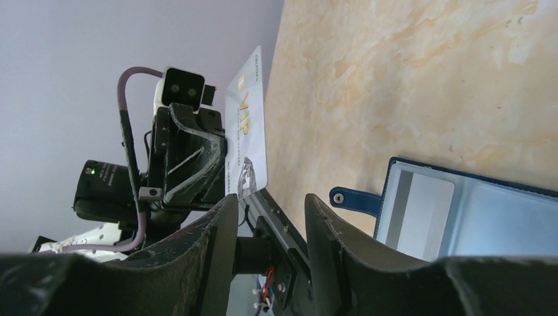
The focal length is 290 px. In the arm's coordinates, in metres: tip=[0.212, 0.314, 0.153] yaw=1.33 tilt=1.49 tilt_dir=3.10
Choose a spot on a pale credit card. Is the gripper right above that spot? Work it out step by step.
Pale credit card: pixel (245, 128)
Spot straight below the gripper: (450, 223)
Offset right in the image ~ -0.006 m
Offset up in the image ~ 0.044 m
Image right, in the arm's axes = (cos(yaw), sin(yaw)) = (cos(1.33), sin(1.33)) = (0.238, 0.971)
Image up, in the arm's axes = (-sin(yaw), cos(yaw)) = (-0.971, 0.238)
Move = offset right * image right + offset up * image up = -0.006 * (0.238, 0.971) + 0.044 * (-0.971, 0.238) = (-0.044, 0.005) m
New position = tip + move = (0.212, 0.314) + (-0.044, 0.005) = (0.168, 0.319) m
Distance to move = sqrt((-0.044)**2 + 0.005**2) = 0.044 m
Lined up (within 0.02 m)? 0.044 >= 0.02, so no
